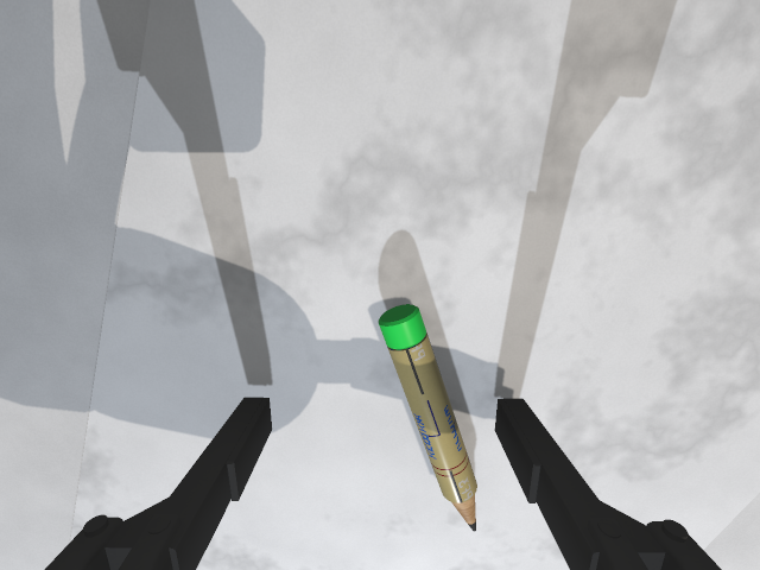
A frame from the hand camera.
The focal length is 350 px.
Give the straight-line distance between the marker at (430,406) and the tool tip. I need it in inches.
0.9 in.
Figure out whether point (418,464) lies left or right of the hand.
Right.
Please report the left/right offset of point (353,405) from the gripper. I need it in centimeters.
1.3 cm left.
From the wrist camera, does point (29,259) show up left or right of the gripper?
Left.
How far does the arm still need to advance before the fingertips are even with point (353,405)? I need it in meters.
0.007 m.
